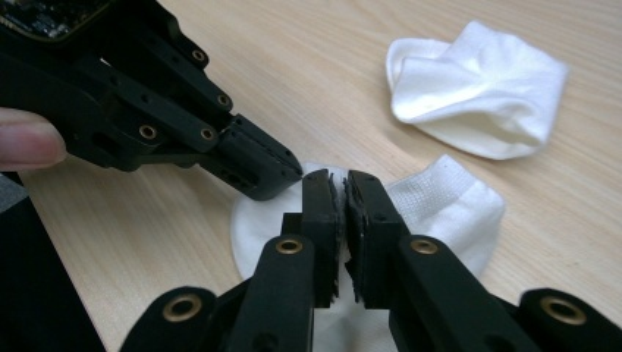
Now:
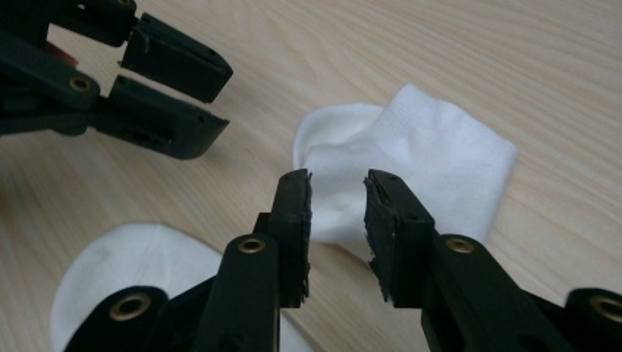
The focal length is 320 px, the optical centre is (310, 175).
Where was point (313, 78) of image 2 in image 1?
[386, 30]
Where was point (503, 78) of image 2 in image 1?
[547, 29]
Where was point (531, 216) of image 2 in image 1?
[585, 119]
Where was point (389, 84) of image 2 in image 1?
[450, 33]
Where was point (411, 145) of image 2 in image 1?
[481, 62]
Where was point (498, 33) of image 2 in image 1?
out of view
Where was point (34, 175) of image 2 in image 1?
hidden
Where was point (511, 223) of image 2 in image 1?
[568, 124]
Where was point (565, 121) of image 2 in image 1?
[605, 56]
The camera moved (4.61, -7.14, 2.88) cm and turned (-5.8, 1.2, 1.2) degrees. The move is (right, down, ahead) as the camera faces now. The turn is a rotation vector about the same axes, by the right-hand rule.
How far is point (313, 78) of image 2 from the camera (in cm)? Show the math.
Match in image 1: (386, 30)
Lens distortion: small
Corrected for the turn = (386, 30) rotated by (5.8, -1.2, -1.2) degrees = (379, -12)
Disparity in y = -12 - 78 = -90 px
Pixels from centre = -12 - 175 = -187 px
Depth = (focal length * move down - pixels from centre * move ahead) / disparity = (320 * (-7.14) - (-187) * 2.88) / (-90) = (-2284.8 - (-538.56)) / (-90) = -1746.24 / (-90) = 19.4 cm
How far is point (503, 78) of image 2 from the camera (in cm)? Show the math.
Match in image 1: (547, 29)
Lens distortion: small
Corrected for the turn = (547, 29) rotated by (5.8, -1.2, -1.2) degrees = (546, -15)
Disparity in y = -15 - 78 = -93 px
Pixels from centre = -15 - 175 = -190 px
Depth = (focal length * move down - pixels from centre * move ahead) / disparity = (320 * (-7.14) - (-190) * 2.88) / (-93) = (-2284.8 - (-547.2)) / (-93) = -1737.6 / (-93) = 18.7 cm
